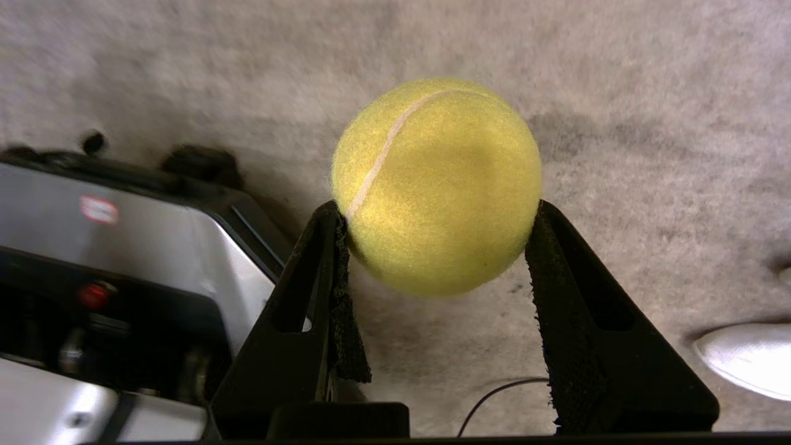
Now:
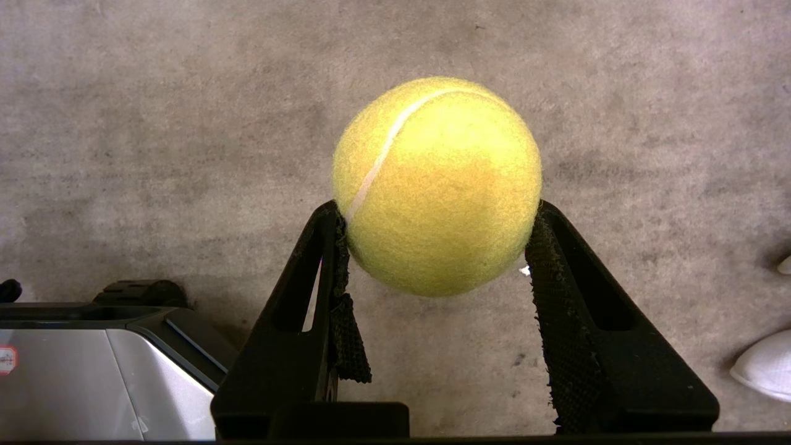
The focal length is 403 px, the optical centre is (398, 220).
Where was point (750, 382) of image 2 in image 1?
[704, 357]
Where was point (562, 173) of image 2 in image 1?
[615, 135]
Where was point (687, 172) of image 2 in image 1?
[741, 163]
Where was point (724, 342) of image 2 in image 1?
[700, 318]
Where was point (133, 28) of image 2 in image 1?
out of view
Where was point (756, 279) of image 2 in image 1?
[755, 276]
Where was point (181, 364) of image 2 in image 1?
[243, 248]
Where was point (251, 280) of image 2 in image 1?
[296, 166]
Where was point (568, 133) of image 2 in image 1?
[638, 95]
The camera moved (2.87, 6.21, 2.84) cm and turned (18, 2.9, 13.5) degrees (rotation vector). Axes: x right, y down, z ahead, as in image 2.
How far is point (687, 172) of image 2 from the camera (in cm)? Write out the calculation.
Match in image 1: (741, 163)
Lens distortion: small
With the camera's turn undone = (741, 163) rotated by (-18, -2.9, -13.5) degrees = (693, 217)
Parallax in y = 217 - 172 = 45 px
Pixels from centre = 217 - 220 = -3 px
Depth = (focal length × move down - pixels from centre × move ahead) / parallax = (403 × 6.21 - (-3) × 2.84) / 45 = (2502.63 - (-8.52)) / 45 = 2511.15 / 45 = 55.8 cm
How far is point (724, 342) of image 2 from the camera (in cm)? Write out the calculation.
Match in image 1: (700, 318)
Lens distortion: small
With the camera's turn undone = (700, 318) rotated by (-18, -2.9, -13.5) degrees = (729, 379)
Parallax in y = 379 - 342 = 37 px
Pixels from centre = 379 - 220 = 159 px
Depth = (focal length × move down - pixels from centre × move ahead) / parallax = (403 × 6.21 - 159 × 2.84) / 37 = (2502.63 - 451.56) / 37 = 2051.07 / 37 = 55.4 cm
